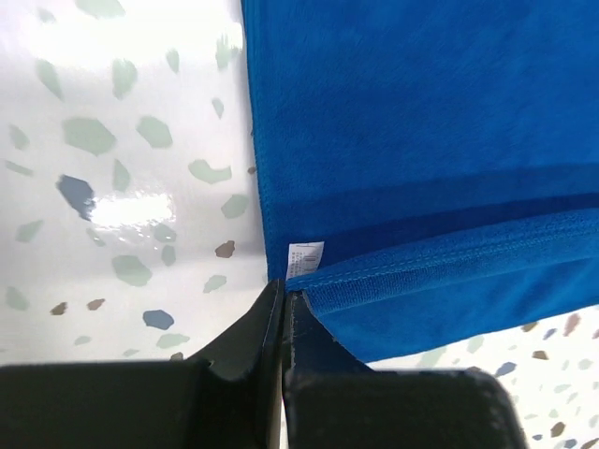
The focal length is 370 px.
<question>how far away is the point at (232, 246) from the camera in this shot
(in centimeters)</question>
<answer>It's about 18.6 cm away.</answer>
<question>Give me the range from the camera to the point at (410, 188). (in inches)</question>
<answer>7.5 in, roughly.</answer>
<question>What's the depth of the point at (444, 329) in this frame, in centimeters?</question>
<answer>Its depth is about 23.7 cm.</answer>
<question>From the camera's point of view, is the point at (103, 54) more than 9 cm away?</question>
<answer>yes</answer>
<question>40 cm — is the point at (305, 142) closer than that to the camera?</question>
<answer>yes</answer>
